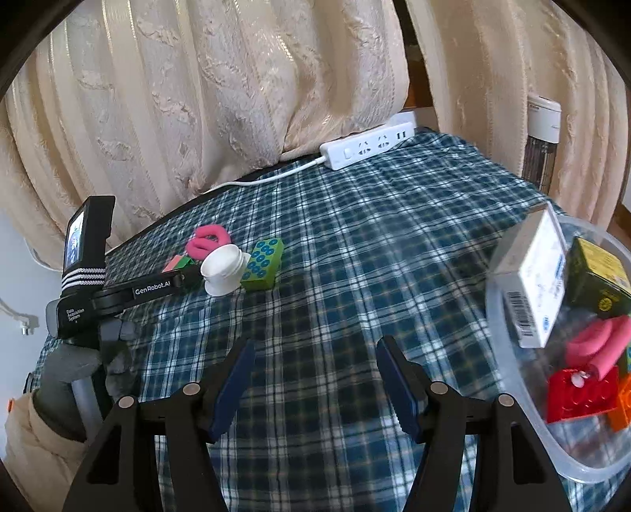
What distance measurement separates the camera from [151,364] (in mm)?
204

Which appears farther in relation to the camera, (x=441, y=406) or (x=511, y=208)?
(x=511, y=208)

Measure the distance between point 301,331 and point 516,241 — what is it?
0.174 m

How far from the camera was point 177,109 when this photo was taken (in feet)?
1.080

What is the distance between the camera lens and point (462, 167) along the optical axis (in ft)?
0.941

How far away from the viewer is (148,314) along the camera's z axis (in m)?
0.261

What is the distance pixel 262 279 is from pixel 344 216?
0.121m

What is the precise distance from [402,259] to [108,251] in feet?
2.528

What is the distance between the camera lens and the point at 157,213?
499 mm

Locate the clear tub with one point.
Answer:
(512, 377)

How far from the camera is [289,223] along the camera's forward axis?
0.980 ft

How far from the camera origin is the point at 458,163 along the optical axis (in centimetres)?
29.4

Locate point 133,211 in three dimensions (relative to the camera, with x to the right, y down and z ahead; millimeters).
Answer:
(-459, -167, 464)

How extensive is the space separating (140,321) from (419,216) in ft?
1.192

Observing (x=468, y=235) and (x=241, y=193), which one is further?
(x=241, y=193)

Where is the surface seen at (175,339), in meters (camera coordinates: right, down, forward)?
(-0.147, 0.064, 0.217)

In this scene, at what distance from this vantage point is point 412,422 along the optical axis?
0.211 feet

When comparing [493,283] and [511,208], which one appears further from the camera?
[511,208]
